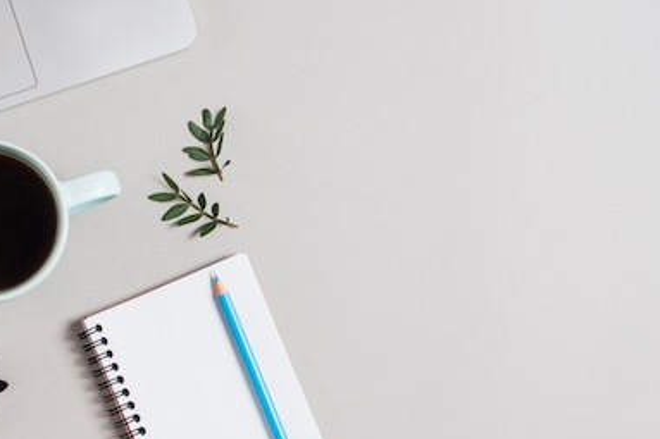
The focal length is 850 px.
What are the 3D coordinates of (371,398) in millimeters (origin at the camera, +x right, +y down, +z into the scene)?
(38, 169, 809)

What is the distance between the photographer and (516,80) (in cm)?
83

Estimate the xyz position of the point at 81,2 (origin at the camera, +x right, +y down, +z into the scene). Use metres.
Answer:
(-0.22, -0.19, 0.73)

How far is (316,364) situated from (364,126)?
9.0 inches

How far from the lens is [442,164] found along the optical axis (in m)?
0.82

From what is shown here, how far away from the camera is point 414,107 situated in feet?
2.68

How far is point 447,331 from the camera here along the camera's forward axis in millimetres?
822

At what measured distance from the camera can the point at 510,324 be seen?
32.7 inches

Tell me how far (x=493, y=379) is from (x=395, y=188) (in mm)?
206

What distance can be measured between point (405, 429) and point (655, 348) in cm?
26

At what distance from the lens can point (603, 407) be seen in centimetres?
84

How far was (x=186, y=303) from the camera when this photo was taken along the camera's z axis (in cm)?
78

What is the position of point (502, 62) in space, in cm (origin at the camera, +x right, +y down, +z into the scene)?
(16, -15, 83)

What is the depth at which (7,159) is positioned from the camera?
27.3 inches

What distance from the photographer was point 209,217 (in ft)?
2.56

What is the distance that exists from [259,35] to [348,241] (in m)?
0.21

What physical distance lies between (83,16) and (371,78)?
27cm

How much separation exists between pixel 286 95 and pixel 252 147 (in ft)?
0.19
